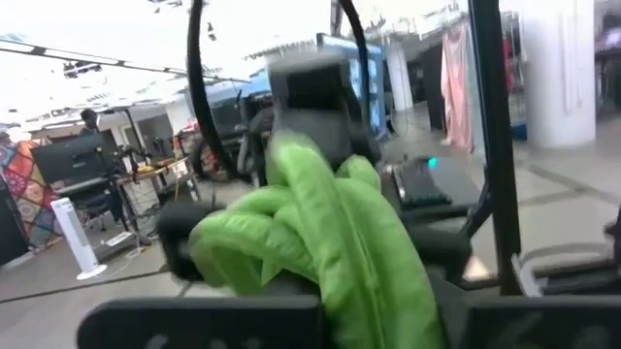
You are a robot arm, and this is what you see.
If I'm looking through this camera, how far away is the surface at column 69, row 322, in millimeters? It's about 2515 mm away.
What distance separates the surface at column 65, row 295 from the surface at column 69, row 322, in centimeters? Approximately 64.0 cm.
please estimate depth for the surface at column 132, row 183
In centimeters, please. Approximately 421.9 cm.
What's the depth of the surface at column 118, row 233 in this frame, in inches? About 156.6 in from the camera.
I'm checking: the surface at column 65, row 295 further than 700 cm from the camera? No.
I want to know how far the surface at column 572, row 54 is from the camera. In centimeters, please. About 325.4 cm.
